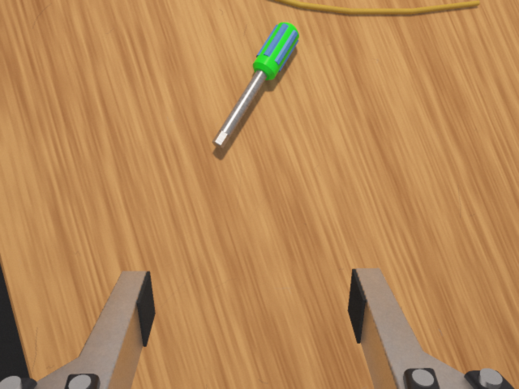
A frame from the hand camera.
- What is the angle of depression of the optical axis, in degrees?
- Around 75 degrees
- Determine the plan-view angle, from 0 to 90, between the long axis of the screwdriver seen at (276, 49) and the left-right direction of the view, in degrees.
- Around 61 degrees
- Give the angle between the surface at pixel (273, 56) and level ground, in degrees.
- Around 7 degrees
